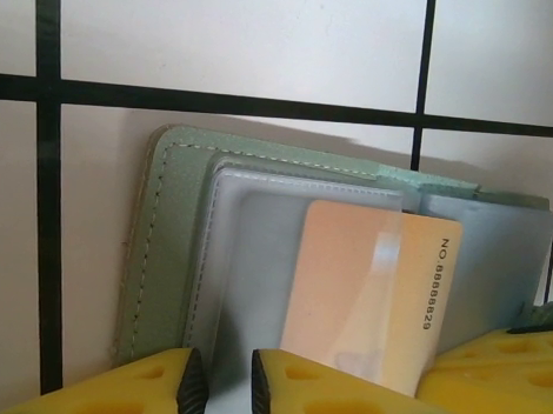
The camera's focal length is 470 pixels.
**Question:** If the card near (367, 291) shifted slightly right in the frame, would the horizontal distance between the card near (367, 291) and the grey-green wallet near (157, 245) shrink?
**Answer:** no

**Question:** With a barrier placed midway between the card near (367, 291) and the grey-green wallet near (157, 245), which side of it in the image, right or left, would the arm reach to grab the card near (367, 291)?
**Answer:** right

